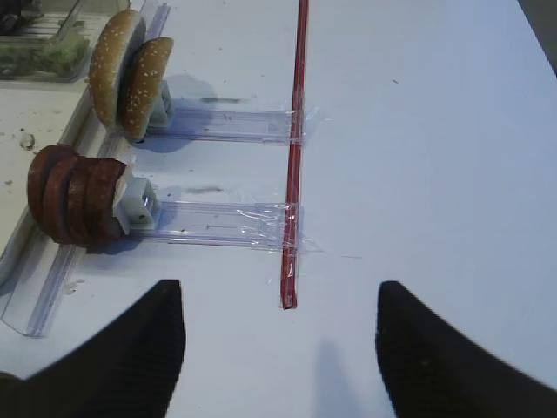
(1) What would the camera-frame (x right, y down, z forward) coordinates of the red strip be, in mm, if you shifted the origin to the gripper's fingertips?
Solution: [13, -58, 252]
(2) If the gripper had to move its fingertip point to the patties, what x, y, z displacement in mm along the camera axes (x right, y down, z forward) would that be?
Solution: [-135, -33, 161]
